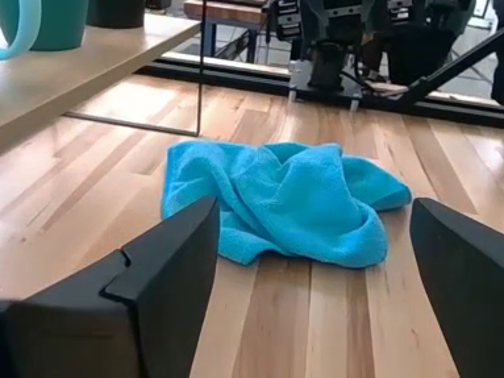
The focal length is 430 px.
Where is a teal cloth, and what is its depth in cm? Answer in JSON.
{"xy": [300, 194], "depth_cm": 36.7}
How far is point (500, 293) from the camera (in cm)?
7.0
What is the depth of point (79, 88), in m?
0.257
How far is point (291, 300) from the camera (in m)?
0.313
